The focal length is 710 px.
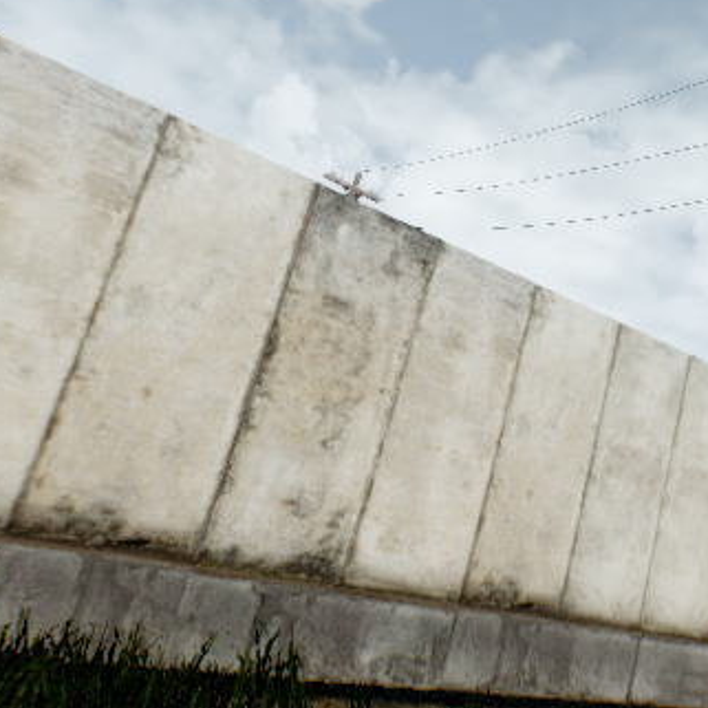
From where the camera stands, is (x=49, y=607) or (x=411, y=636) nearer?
(x=49, y=607)

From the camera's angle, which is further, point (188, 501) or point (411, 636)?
point (411, 636)

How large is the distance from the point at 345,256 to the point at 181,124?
5.32 feet

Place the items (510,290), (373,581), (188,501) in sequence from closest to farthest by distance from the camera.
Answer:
(188,501)
(373,581)
(510,290)

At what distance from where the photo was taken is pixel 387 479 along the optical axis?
610 cm

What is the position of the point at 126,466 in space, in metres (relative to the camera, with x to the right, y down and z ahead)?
(-1.53, 0.72, 5.14)

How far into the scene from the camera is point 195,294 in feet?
17.2

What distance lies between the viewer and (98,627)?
5.12 meters

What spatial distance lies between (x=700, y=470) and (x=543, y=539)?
239cm

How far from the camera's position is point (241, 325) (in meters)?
5.41

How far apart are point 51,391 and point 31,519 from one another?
0.81 metres

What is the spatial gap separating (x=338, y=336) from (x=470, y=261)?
148cm

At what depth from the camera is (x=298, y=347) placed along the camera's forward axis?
5.63m

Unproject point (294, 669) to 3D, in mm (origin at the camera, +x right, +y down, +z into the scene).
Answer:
(-397, 2215, 5538)

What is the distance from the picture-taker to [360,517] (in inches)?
237

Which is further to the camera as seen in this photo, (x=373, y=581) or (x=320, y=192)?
(x=373, y=581)

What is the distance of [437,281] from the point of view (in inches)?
243

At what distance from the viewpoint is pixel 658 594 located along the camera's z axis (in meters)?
7.76

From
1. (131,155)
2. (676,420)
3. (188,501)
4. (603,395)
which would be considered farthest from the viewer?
(676,420)

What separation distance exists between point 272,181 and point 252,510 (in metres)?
2.48

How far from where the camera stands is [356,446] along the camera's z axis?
5.94 meters

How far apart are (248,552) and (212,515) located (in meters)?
0.41

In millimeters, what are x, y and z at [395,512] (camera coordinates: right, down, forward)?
(376, 1281, 6159)
